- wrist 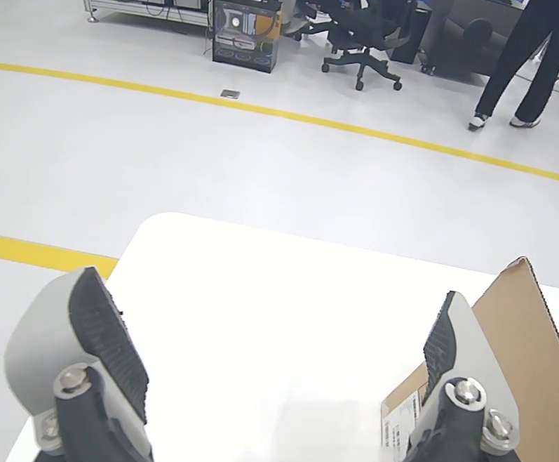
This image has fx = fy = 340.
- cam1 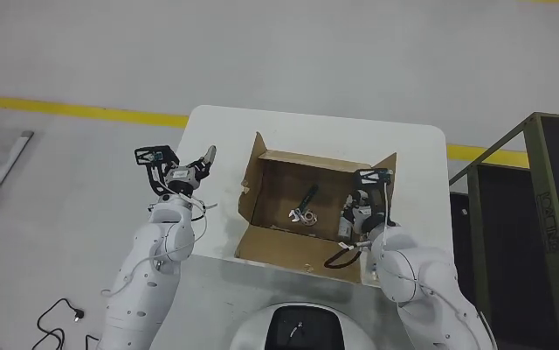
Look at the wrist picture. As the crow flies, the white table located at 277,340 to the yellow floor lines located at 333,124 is 1.99 m.
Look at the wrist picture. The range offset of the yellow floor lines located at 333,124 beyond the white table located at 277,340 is 1.79 m.
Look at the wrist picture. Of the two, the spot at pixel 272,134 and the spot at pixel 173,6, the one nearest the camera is the spot at pixel 272,134.
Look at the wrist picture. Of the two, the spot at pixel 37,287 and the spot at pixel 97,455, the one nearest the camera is the spot at pixel 97,455.
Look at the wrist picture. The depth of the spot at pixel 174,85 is 2.31 m.
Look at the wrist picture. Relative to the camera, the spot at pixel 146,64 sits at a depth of 2.51 m.
